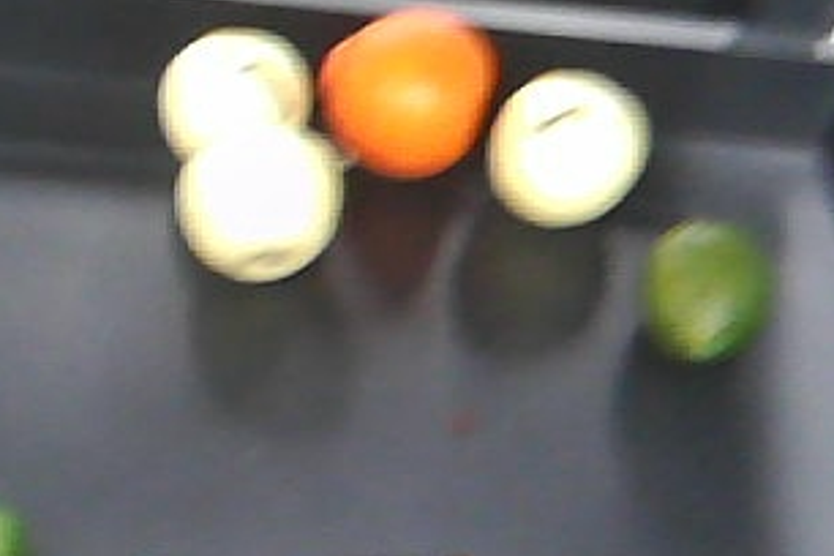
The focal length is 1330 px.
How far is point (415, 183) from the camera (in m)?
0.785
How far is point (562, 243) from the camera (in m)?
0.757
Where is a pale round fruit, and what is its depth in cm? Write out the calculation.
Pixel: (568, 145)
Edge pixels: (489, 149), (650, 149)
Apparent size = 650 - 489 = 161 px
Real size ≈ 8.8 cm
Depth = focal length × real size / apparent size = 1330 × 8.8 / 161 = 72.7 cm
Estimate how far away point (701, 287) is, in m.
0.661
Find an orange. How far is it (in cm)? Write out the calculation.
Pixel: (404, 85)
Edge pixels: (320, 94), (491, 94)
Apparent size = 491 - 320 = 171 px
Real size ≈ 9.6 cm
Depth = focal length × real size / apparent size = 1330 × 9.6 / 171 = 74.7 cm
